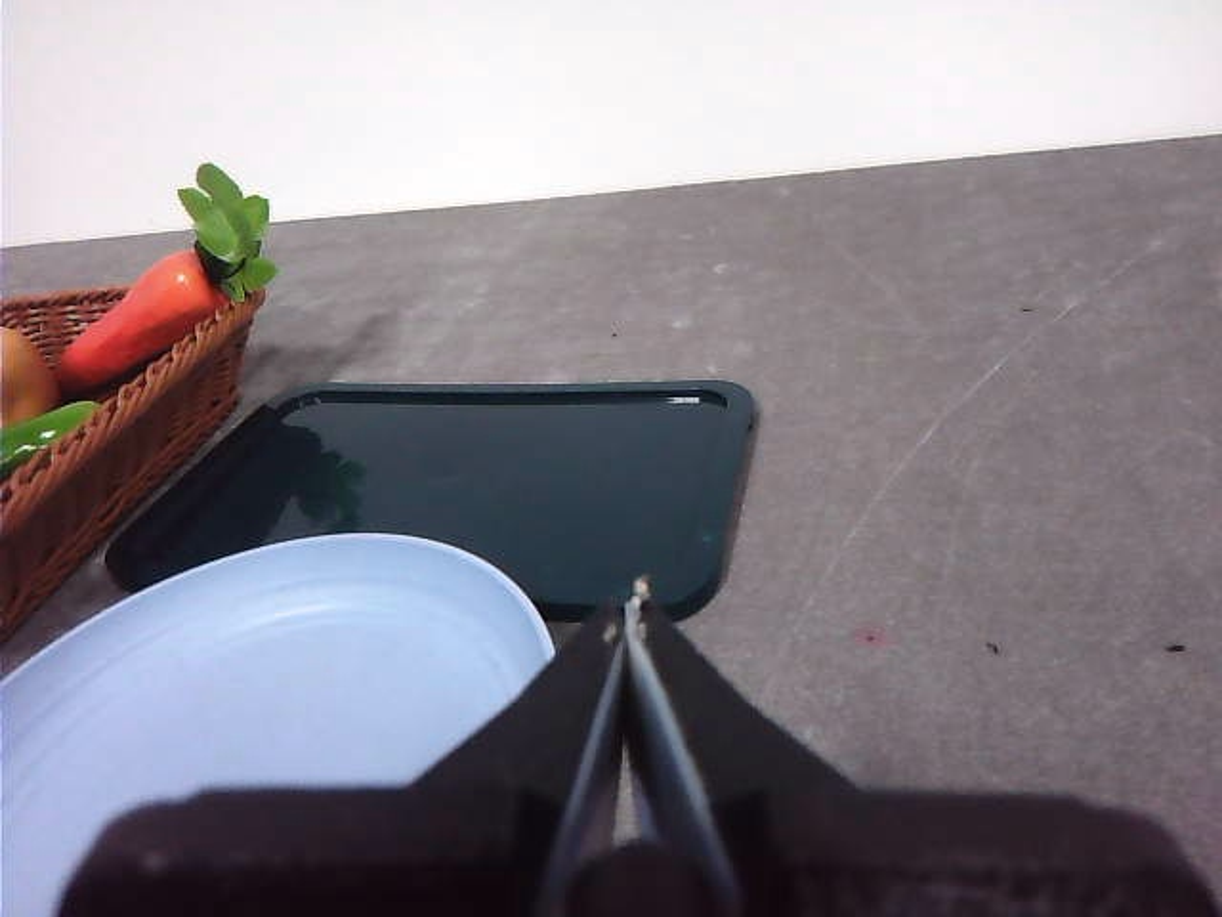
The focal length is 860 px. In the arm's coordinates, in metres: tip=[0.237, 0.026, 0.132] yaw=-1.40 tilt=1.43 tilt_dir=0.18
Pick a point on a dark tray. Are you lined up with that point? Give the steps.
Dark tray: pixel (480, 480)
Spot straight below the gripper: below the picture
Offset right in the picture ≈ -0.077 m
Offset up in the picture ≈ 0.238 m
Picture right, in the arm's axes = (cos(yaw), sin(yaw)) = (cos(-1.40), sin(-1.40)) = (0.170, -0.985)
Picture up, in the arm's axes = (-sin(yaw), cos(yaw)) = (0.985, 0.170)
Move = offset right × picture right + offset up × picture up = -0.077 × (0.170, -0.985) + 0.238 × (0.985, 0.170) = (0.221, 0.116) m
New position = tip + move = (0.237, 0.026) + (0.221, 0.116) = (0.458, 0.142) m
Length of the move = √(0.221² + 0.116²) = 0.250 m
Lined up (within 0.02 m)? 0.250 ≥ 0.02, so no
